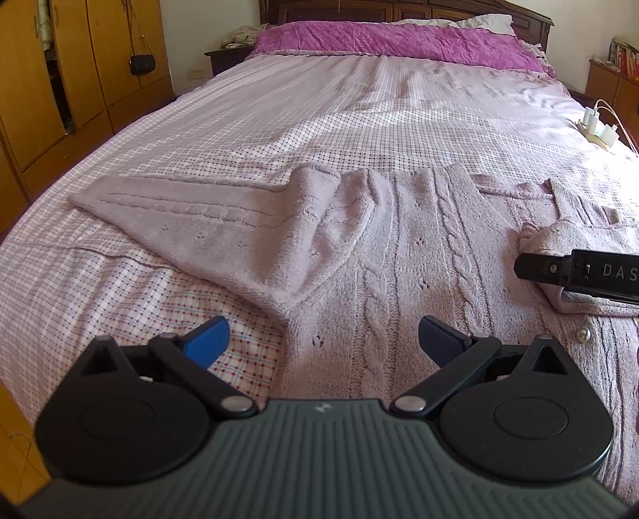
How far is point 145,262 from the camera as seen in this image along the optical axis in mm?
244

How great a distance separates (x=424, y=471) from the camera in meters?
0.039

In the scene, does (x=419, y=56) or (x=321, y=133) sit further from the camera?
(x=419, y=56)

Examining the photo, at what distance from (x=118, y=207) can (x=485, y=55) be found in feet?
5.667

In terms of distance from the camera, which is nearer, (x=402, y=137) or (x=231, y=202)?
(x=231, y=202)

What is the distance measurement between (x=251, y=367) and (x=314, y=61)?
1.276 m

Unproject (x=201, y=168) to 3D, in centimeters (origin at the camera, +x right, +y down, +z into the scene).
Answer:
(-16.2, -10.3, 36.3)

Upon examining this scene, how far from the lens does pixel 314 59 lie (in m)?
1.166

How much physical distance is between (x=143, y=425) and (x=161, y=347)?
0.039 m

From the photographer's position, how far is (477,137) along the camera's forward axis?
1.401ft

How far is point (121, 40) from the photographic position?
1.364 metres

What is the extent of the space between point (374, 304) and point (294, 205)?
0.347 feet

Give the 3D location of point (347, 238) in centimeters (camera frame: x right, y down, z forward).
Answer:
(2.0, -0.6, 25.0)

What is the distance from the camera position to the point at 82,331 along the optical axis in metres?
0.182

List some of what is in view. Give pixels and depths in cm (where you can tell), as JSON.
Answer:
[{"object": "dark wooden headboard", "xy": [340, 12], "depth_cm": 152.1}, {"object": "orange-brown wooden wardrobe", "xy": [80, 80]}, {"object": "small black bag", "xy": [141, 63], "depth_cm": 161.4}, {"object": "crumpled magenta quilt", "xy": [399, 41], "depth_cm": 118.9}, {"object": "pink-and-white checked bedsheet", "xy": [319, 119], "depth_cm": 44.0}, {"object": "small button", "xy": [584, 334]}]

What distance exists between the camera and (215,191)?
1.054 ft

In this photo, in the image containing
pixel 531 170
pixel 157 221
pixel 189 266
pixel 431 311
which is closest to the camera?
pixel 431 311

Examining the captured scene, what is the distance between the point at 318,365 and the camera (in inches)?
6.77
